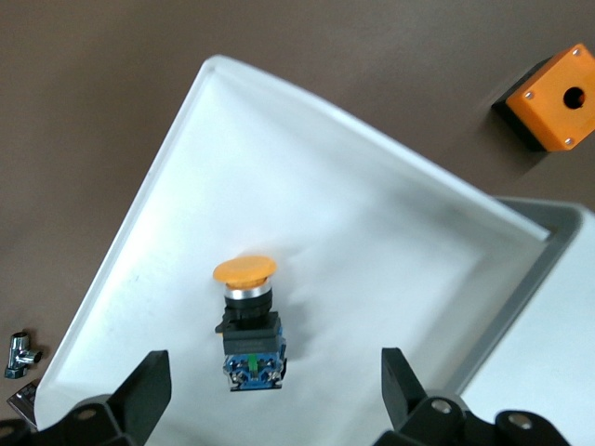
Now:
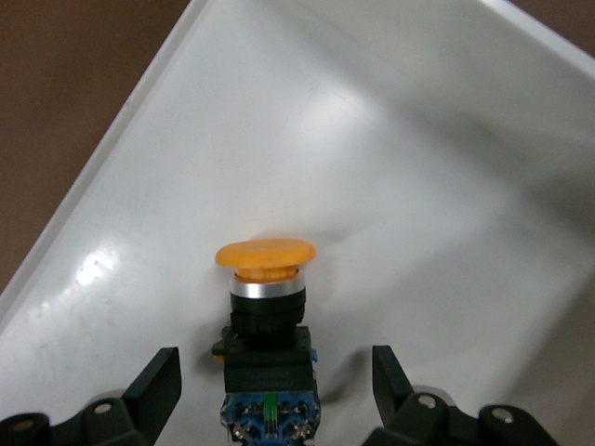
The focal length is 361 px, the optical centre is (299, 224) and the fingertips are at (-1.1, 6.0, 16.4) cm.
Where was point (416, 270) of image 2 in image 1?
[350, 270]
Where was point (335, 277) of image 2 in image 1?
[295, 277]
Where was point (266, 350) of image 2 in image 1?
[247, 329]
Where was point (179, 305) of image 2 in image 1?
[194, 300]
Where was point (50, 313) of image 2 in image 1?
[113, 310]
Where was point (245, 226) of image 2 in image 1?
[233, 247]
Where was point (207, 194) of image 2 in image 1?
[206, 228]
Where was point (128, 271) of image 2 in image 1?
[160, 281]
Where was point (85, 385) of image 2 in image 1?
[138, 352]
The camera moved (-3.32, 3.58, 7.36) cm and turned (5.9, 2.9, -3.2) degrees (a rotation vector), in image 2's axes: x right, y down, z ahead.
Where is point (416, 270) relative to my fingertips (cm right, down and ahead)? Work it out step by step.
Same point in image 1: (350, 270)
Lens distortion: small
Corrected for the turn = (350, 270) rotated by (-5.9, -2.9, 3.2) degrees = (329, 310)
Parallax in x = 329 − 416 = -87 px
Pixels from centre = 329 − 299 = 30 px
Depth = (focal length × move right − pixels from centre × move ahead) / parallax = (361 × (-3.32) − 30 × 7.36) / (-87) = (-1198.52 − 220.8) / (-87) = -1419.32 / (-87) = 16.3 cm
Right of the camera = (x − centre x) × depth / focal length = (416 − 299) × 16.3 / 361 = 5.3 cm
Down from the camera = (y − centre y) × depth / focal length = (270 − 224) × 16.3 / 361 = 2.1 cm
From the fingertips = (right, down, depth) − fingertips = (5.3, 2.1, 16.3) − (-1.1, 6.0, 16.4) = (6.4, -3.9, -0.1) cm
Between the fingers? no
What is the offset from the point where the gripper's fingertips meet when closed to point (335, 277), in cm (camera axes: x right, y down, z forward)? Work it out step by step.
Same point in image 1: (295, 277)
Lens distortion: small
Corrected for the turn = (295, 277) rotated by (-5.9, -2.9, 3.2) degrees = (272, 315)
Parallax in x = 272 − 335 = -63 px
Pixels from centre = 272 − 299 = -27 px
Depth = (focal length × move right − pixels from centre × move ahead) / parallax = (361 × (-3.32) − (-27) × 7.36) / (-63) = (-1198.52 − (-198.72)) / (-63) = -999.8 / (-63) = 15.9 cm
Right of the camera = (x − centre x) × depth / focal length = (335 − 299) × 15.9 / 361 = 1.6 cm
Down from the camera = (y − centre y) × depth / focal length = (277 − 224) × 15.9 / 361 = 2.3 cm
From the fingertips = (right, down, depth) − fingertips = (1.6, 2.3, 15.9) − (-1.1, 6.0, 16.4) = (2.7, -3.7, -0.5) cm
Between the fingers? no
